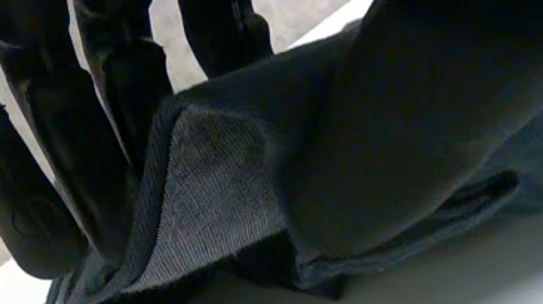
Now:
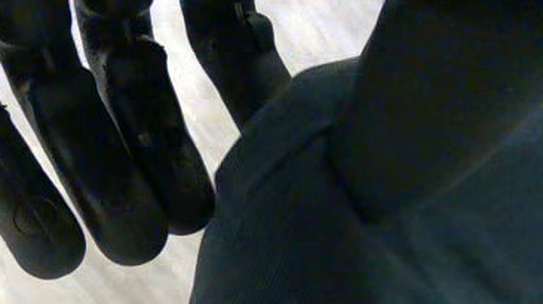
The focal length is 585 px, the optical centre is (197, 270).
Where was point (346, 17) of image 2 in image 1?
out of view
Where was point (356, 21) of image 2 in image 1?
out of view
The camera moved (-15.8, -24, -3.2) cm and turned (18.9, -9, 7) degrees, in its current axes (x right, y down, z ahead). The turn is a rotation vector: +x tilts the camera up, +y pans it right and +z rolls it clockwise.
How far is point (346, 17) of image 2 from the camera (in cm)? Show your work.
Match in image 1: out of view, so can't triangulate
Depth ≈ 81.9 cm
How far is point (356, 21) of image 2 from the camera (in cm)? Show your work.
Match in image 1: out of view, so can't triangulate
Depth ≈ 82.2 cm
